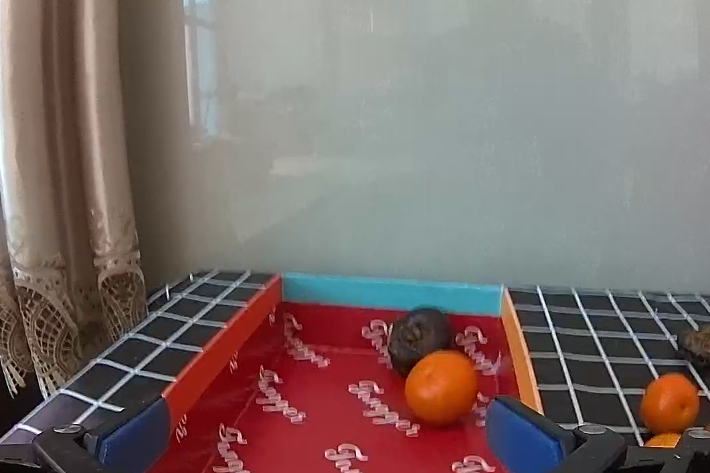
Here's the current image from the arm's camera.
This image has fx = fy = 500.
What's the tangerine seen at <443, 383>'s width?
(A) 8.7 centimeters (B) 4.4 centimeters (C) 12.2 centimeters (D) 6.2 centimeters
=> B
The dark fruit seen at <421, 332> is how far from the camera?
(A) 19.9 centimeters (B) 34.0 centimeters
=> B
Judging from the image, how far is the tangerine seen at <443, 383> from the dark fruit seen at <421, 332>?
(A) 6.7 centimeters (B) 3.6 centimeters (C) 12.8 centimeters
=> A
Quick one: depth of the tangerine seen at <443, 383>?
(A) 27.7 centimeters (B) 16.3 centimeters
=> A
